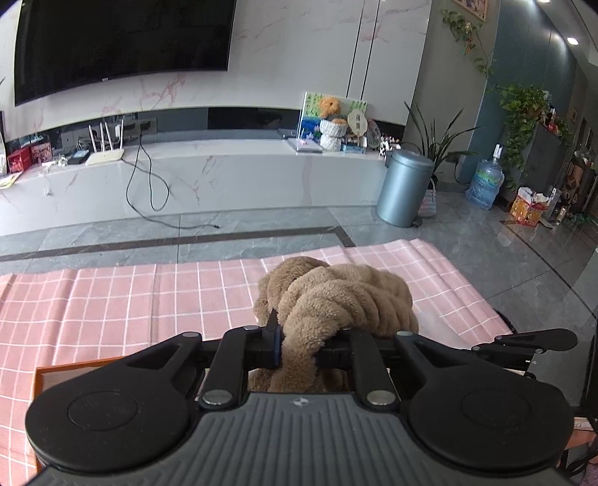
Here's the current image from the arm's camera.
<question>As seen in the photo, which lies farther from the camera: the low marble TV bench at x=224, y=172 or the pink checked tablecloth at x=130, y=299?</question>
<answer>low marble TV bench</answer>
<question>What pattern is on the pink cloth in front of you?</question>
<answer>White grid lines</answer>
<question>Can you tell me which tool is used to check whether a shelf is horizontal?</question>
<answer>A spirit level</answer>
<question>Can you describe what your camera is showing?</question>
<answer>A black gripper is at a brown, twisted plush item on a pink cloth, with a wall-mounted TV, a low marble bench, a grey bin and plants in the room beyond.</answer>
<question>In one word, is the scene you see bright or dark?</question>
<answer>Bright</answer>
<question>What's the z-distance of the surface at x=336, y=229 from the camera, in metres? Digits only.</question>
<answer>1.399</answer>
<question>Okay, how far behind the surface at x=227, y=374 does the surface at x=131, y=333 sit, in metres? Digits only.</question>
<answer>0.254</answer>
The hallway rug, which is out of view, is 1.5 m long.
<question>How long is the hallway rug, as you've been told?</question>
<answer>1.5 m</answer>
